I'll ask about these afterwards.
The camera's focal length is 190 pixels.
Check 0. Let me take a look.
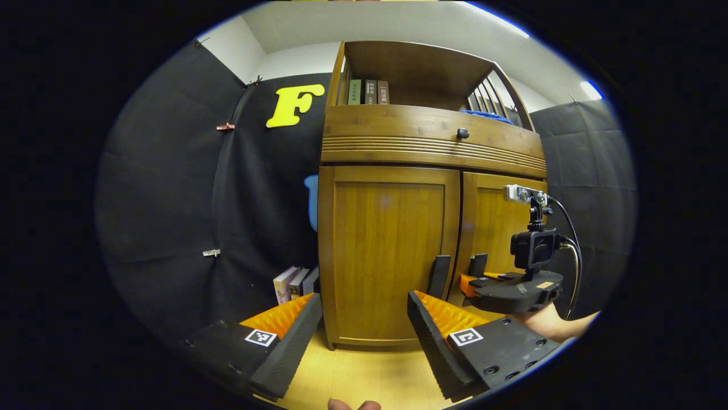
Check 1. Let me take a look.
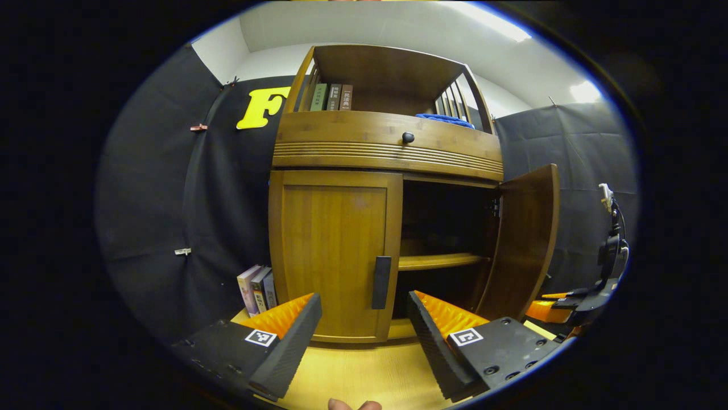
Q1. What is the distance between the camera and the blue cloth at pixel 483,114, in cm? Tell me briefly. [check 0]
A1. Close to 38.5 cm.

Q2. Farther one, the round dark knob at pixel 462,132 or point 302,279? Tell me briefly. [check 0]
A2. point 302,279

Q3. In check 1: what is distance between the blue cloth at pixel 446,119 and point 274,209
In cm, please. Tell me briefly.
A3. approx 54.7 cm

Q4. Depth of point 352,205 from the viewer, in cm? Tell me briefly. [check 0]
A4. Point 352,205 sits about 35.4 cm away.

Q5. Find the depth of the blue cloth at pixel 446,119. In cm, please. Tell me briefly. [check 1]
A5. Approximately 45.2 cm.

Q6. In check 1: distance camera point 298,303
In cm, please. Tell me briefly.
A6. Approximately 12.4 cm.

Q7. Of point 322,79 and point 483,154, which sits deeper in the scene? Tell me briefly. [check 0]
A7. Farther: point 322,79

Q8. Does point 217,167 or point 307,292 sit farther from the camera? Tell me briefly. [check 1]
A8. The farther one is point 217,167.

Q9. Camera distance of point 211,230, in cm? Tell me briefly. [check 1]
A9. 69.5 cm from the camera.

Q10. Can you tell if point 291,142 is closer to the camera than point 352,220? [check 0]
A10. No

